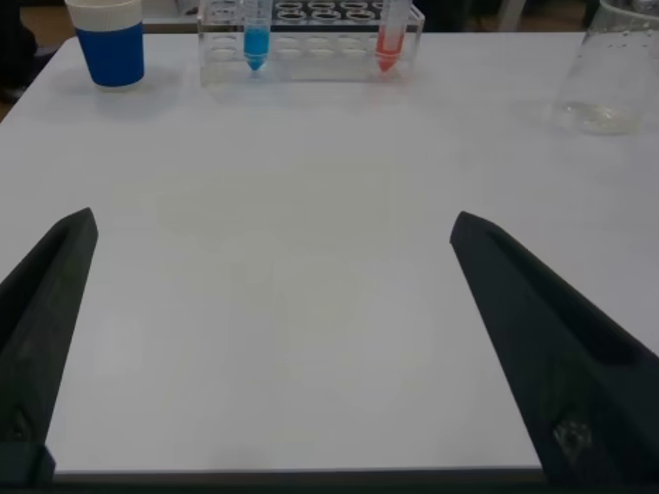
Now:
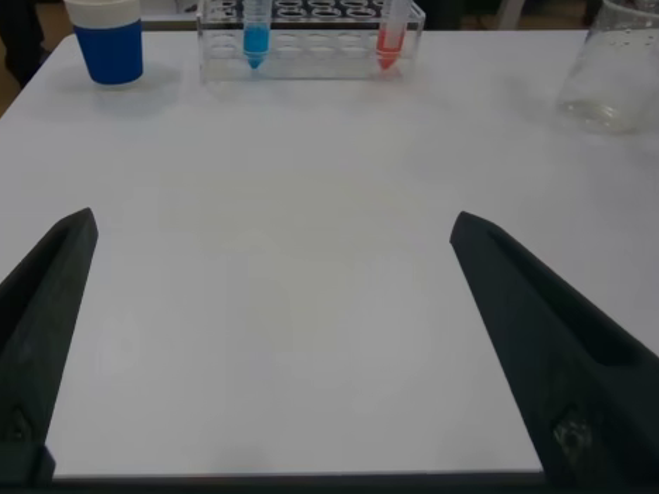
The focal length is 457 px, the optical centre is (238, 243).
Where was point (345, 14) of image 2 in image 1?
[345, 17]
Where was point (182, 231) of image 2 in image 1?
[183, 232]
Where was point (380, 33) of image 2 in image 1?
[380, 35]
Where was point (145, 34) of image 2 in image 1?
[146, 36]
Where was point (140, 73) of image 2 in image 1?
[141, 75]
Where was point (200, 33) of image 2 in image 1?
[201, 35]
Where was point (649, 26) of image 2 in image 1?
[647, 27]
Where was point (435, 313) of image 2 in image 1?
[434, 312]
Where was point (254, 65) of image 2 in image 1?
[254, 67]
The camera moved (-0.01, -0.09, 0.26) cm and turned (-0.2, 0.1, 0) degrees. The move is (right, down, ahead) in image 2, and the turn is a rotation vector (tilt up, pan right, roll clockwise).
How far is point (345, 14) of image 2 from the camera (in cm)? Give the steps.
In image 1: (345, 17)
Lens distortion: small
Corrected for the turn = (345, 17) rotated by (0.2, -0.1, 0) degrees = (344, 15)
Shift in x = 344 − 345 = -1 px, too small to triangulate
Depth ≈ 50.8 cm
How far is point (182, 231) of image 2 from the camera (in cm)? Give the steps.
In image 1: (183, 232)
Lens distortion: small
Corrected for the turn = (183, 232) rotated by (0.2, -0.1, 0) degrees = (182, 230)
Shift in y = 230 − 231 = -1 px, too small to triangulate
Depth ≈ 33.2 cm
